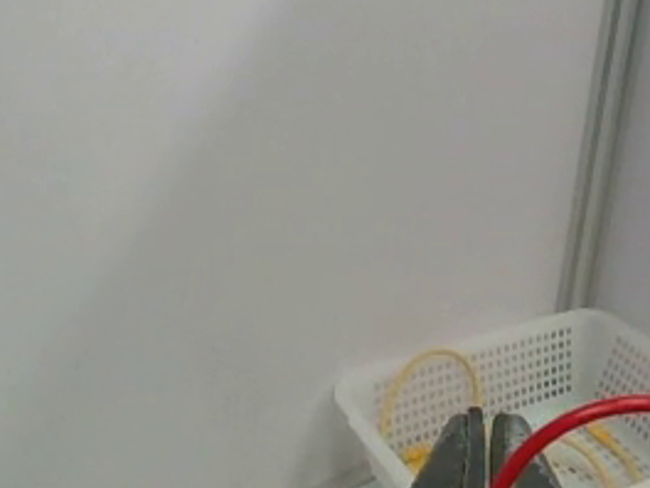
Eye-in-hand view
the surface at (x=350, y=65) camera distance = 77 cm
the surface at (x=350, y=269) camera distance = 86 cm
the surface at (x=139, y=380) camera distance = 79 cm
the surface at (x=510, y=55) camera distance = 86 cm
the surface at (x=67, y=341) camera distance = 74 cm
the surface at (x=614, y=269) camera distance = 101 cm
